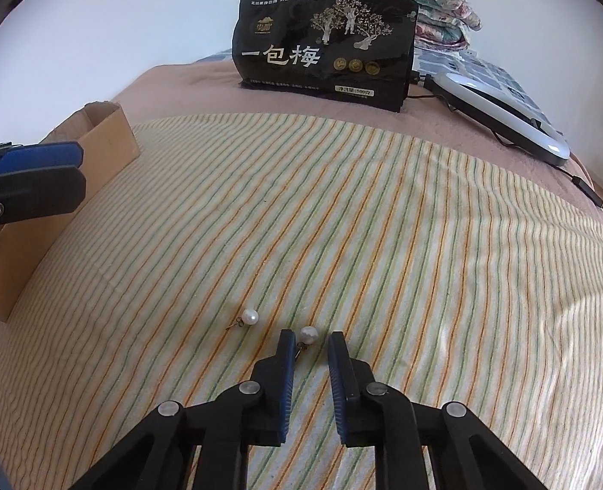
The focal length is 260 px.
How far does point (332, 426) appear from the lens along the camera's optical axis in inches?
3.78

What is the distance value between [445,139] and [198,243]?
0.844ft

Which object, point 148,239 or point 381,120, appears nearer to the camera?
point 148,239

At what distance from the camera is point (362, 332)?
121 millimetres

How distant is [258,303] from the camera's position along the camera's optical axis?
134mm

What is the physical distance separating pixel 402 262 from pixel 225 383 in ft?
0.37

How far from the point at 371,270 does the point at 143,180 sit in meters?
0.21

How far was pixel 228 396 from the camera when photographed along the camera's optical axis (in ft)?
0.23

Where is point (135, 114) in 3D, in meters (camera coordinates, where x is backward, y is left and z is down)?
(-0.327, 0.268, -0.218)

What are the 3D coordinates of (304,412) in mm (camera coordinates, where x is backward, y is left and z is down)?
(-100, -1, 74)

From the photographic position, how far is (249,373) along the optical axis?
4.38 inches

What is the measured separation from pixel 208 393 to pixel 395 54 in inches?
13.29

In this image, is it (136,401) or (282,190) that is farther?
(282,190)

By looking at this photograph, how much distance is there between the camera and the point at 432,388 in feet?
0.33

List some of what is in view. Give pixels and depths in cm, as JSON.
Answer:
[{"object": "striped cloth", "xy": [348, 211], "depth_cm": 16.7}]

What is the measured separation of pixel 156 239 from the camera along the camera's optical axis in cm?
16.3

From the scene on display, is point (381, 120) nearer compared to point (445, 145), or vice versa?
point (445, 145)

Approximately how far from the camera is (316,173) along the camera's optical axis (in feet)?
0.62
